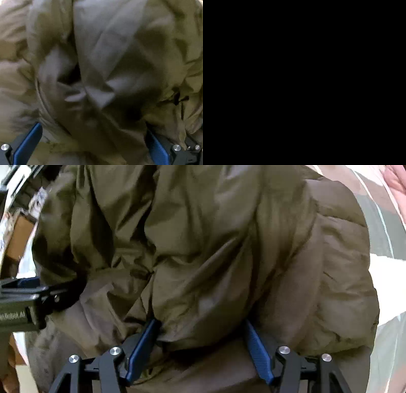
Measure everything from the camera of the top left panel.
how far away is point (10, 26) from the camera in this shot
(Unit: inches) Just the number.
4.2
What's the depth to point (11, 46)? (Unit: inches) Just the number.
4.3
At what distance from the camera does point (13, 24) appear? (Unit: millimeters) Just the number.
108
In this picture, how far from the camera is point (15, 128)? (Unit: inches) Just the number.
4.2
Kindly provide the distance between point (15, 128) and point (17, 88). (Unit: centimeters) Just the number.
5.1
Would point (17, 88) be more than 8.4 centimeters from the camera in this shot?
yep
